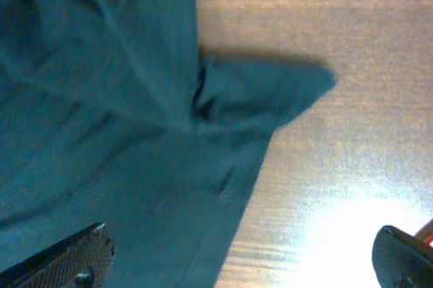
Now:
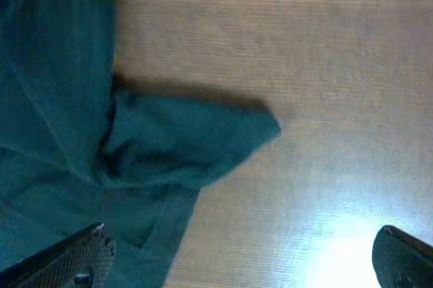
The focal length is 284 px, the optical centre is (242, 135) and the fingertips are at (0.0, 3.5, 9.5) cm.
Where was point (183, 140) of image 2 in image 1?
[259, 92]
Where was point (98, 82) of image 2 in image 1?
[188, 44]
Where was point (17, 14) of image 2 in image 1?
[125, 5]
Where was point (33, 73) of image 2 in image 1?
[140, 43]
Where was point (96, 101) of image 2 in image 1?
[188, 61]
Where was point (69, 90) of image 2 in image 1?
[167, 52]
